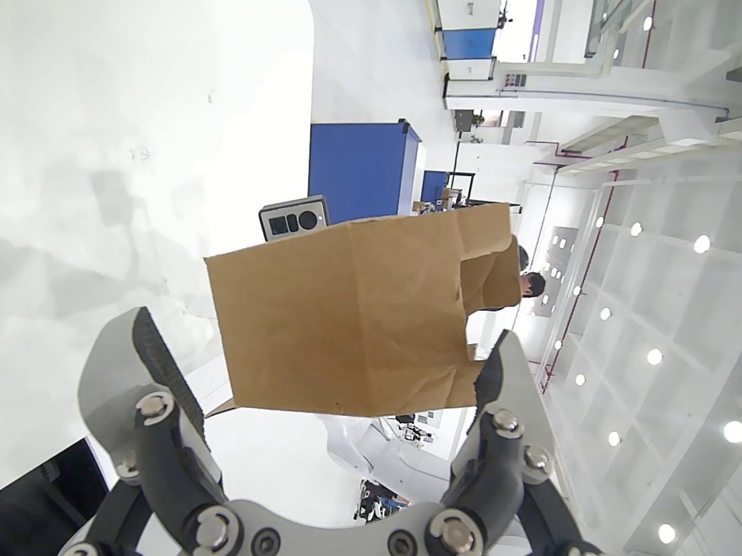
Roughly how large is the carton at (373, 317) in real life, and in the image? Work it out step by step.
Physical size ≈ 14.9 cm
Edges: (221, 335), (519, 300)
Size in pixels = √((519 − 221)² + (335 − 300)²) = 300 px
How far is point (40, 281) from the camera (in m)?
0.267
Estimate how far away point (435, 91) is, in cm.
539.1
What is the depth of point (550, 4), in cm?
468.4
